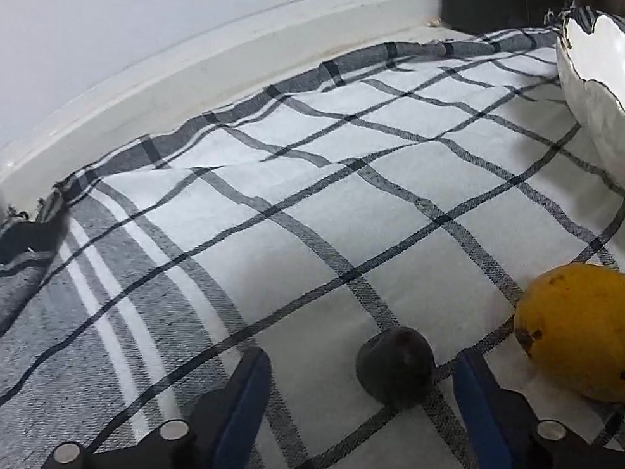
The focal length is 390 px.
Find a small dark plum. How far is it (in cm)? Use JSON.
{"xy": [395, 374], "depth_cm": 11.8}
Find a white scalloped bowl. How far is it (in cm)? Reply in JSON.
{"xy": [620, 111], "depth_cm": 13.2}
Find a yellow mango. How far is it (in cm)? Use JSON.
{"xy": [601, 333], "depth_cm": 10.7}
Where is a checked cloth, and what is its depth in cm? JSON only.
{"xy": [303, 206], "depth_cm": 20.5}
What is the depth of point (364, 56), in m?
0.30
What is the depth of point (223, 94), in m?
0.30
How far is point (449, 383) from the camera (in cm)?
13.6
